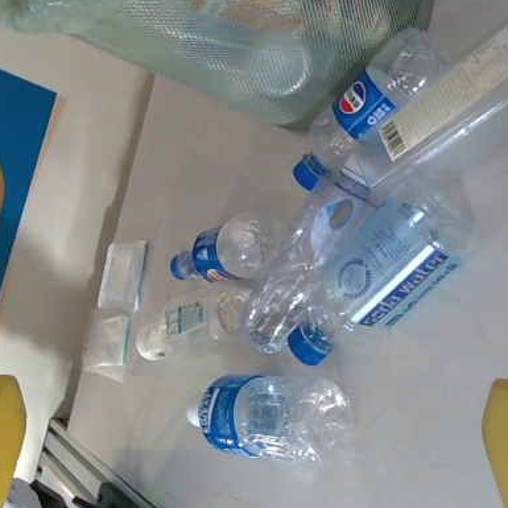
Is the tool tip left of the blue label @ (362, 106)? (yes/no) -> yes
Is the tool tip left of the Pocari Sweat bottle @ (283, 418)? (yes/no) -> yes
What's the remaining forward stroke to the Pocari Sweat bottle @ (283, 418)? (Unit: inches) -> I'd say 8.9 in.
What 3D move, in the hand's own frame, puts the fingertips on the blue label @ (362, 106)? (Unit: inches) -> Using the gripper's own axes, the move from the fingertips to the blue label @ (362, 106) is 3.3 in to the right, 1.2 in down and 13.0 in forward.
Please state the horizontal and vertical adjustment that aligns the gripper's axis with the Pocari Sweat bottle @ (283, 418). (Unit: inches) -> The gripper should go 1.0 in to the right and 10.0 in down.
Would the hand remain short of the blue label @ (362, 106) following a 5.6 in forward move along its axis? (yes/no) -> yes
